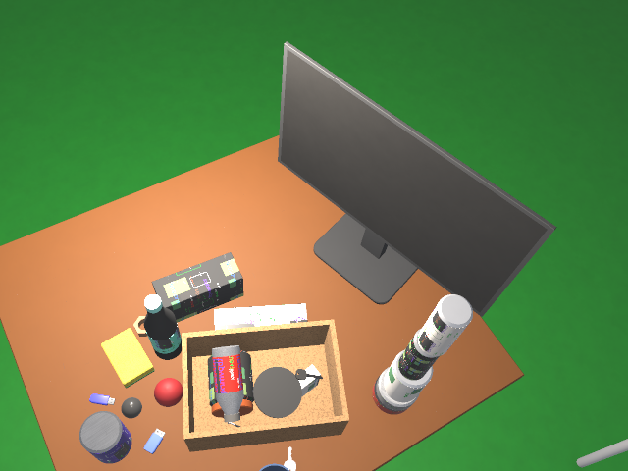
camera range to the box seen at (259,316): 1.3 m
the bottle seen at (162,329) depth (from camera): 1.1 m
Euclidean distance the sponge seen at (128,357) to the plug seen at (154,441): 0.2 m
sensor-to-plug seen at (154,441) distance: 1.2 m
3D dist the box seen at (259,316) to the spot at (127,357): 0.3 m
viewer distance to the sponge seen at (128,357): 1.2 m
viewer distance to the spot at (127,357): 1.2 m
the spot at (359,75) or the spot at (133,414) farther away: the spot at (359,75)
